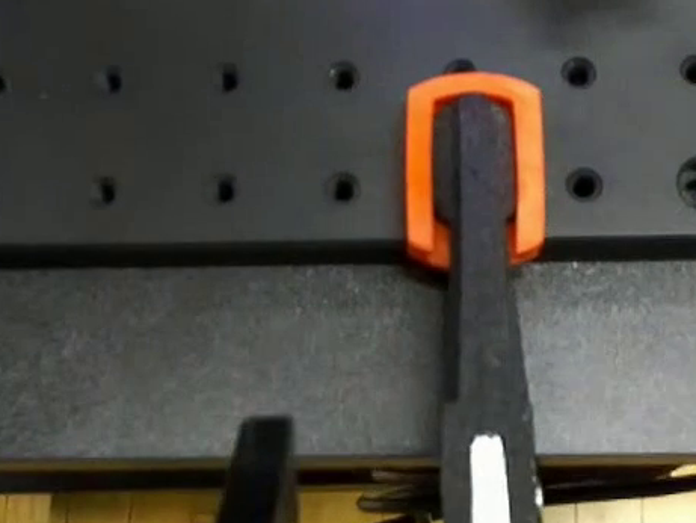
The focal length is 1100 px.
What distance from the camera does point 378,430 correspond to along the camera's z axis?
0.23 metres

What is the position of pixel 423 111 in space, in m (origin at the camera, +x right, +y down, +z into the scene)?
(0.016, -0.031, 0.228)

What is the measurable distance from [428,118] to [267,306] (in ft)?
0.17

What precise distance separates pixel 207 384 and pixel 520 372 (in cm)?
7.6

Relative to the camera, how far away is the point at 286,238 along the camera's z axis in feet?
0.75

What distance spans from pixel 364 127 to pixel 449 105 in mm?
20

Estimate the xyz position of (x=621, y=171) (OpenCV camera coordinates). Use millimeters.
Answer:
(57, -18, 228)

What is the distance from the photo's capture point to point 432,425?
22.9 cm

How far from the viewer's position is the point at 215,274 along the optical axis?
24.1 centimetres

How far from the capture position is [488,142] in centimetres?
21.8

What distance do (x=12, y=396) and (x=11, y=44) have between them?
0.251ft

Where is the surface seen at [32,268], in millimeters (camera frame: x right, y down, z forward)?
(-69, 2, 244)

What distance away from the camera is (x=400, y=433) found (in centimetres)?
22.9

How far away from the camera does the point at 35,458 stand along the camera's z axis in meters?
0.23

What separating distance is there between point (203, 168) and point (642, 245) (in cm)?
9.3

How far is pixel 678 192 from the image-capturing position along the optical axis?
226mm

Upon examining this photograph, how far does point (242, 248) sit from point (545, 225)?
6.3 cm

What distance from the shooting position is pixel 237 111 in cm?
23.8
